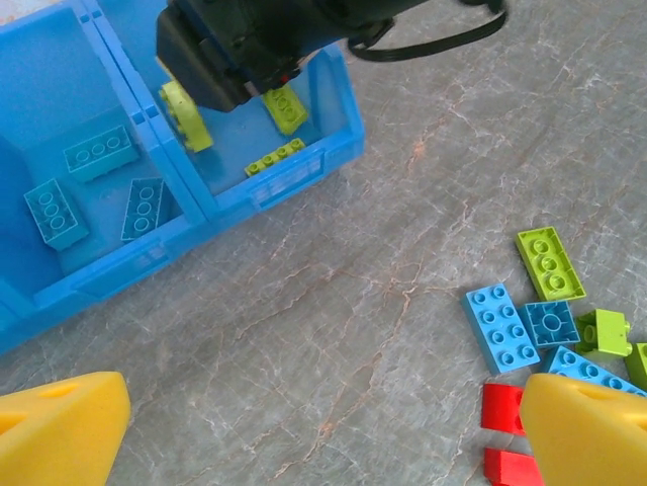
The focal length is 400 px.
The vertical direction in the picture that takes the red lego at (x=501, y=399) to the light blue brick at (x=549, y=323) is up.
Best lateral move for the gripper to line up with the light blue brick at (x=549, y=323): right.
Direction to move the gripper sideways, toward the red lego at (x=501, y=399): right.
